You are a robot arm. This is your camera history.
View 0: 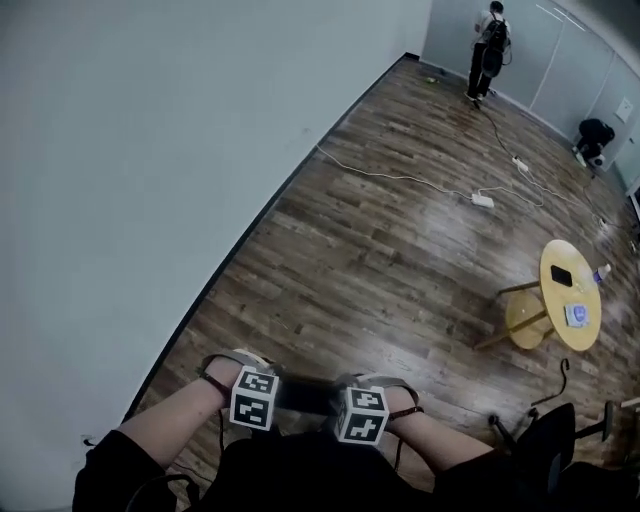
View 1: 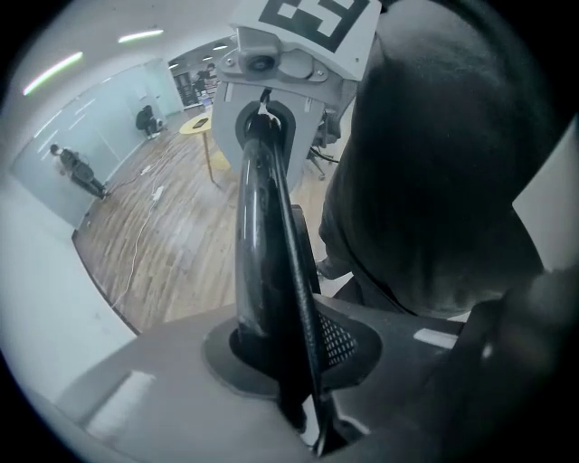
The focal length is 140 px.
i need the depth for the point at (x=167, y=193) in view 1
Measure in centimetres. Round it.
142
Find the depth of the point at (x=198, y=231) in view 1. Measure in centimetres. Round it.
116
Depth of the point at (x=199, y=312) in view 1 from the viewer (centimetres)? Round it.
83
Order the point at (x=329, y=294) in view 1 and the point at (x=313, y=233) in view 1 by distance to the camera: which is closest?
point at (x=329, y=294) in view 1
